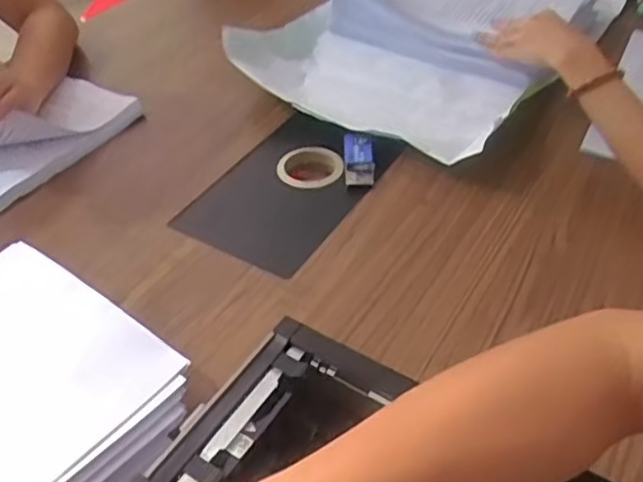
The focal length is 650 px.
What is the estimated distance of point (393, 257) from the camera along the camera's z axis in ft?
1.975

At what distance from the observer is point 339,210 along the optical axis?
0.695 m

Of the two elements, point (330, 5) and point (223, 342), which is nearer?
point (223, 342)

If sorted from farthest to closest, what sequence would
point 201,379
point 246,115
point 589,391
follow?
point 246,115 → point 201,379 → point 589,391

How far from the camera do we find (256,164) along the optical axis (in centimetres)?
70.8

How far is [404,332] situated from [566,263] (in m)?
0.187

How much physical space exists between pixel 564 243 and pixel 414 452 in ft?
1.297

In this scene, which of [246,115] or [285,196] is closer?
[285,196]

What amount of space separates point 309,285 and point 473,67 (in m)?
0.474

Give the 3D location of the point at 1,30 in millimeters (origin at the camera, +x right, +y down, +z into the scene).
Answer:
(-466, -307, 944)

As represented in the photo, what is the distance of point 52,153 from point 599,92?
0.592m

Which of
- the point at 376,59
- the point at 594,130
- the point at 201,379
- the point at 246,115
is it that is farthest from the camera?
the point at 376,59

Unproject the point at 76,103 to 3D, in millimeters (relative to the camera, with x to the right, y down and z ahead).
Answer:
(-307, -173, 814)

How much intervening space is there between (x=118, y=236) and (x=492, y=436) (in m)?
0.451

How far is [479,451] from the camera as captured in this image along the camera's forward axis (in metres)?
0.295

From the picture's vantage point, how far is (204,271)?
0.590 m

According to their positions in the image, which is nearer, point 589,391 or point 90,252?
point 589,391

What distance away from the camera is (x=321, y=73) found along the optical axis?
2.988 feet

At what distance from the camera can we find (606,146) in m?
0.714

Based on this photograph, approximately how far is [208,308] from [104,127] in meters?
0.310

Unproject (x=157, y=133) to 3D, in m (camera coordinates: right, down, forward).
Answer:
(-0.203, -0.133, 0.802)

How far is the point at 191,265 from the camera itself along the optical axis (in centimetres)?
59.6

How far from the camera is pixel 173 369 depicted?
46.1cm
